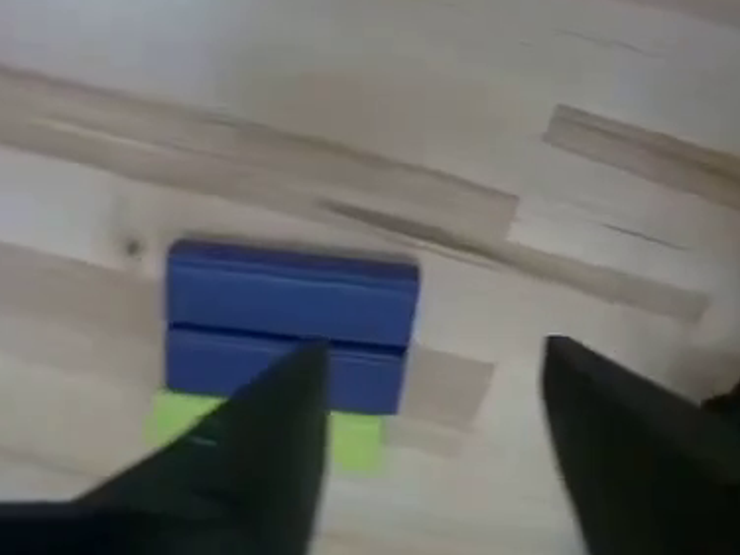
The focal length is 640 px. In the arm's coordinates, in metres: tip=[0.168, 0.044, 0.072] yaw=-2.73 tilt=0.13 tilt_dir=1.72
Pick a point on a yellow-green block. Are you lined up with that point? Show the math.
Yellow-green block: pixel (361, 455)
Going straight down, the gripper lands at: (438, 188)
Offset right in the picture ≈ -0.023 m
Offset up in the picture ≈ -0.089 m
Picture right, in the arm's axes = (cos(yaw), sin(yaw)) = (cos(-2.73), sin(-2.73)) = (-0.916, -0.400)
Picture up, in the arm's axes = (-sin(yaw), cos(yaw)) = (0.400, -0.916)
Move = offset right · picture right + offset up · picture up = -0.023 · (-0.916, -0.400) + (-0.089) · (0.400, -0.916) = (-0.015, 0.091) m
New position = tip + move = (0.168, 0.044) + (-0.015, 0.091) = (0.153, 0.135) m
Length of the move = √((-0.015)² + 0.091²) = 0.092 m
Lined up (within 0.02 m)? 0.092 ≥ 0.02, so no
